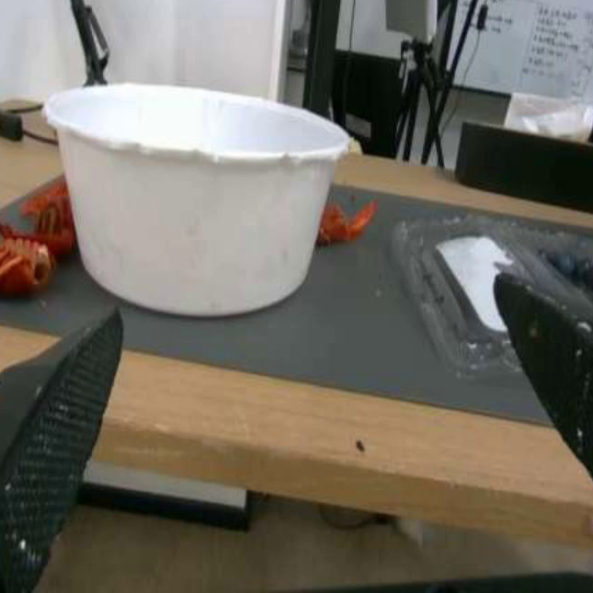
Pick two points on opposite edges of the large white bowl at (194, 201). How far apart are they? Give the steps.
Actual size ≈ 17.4 cm
Opposite edges: (68, 182), (318, 221)
Apparent size = sqrt((318 - 68)^2 + (221 - 182)^2) = 253 px
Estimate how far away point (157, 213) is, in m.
0.27
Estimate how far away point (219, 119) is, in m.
0.45
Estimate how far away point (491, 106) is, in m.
2.58
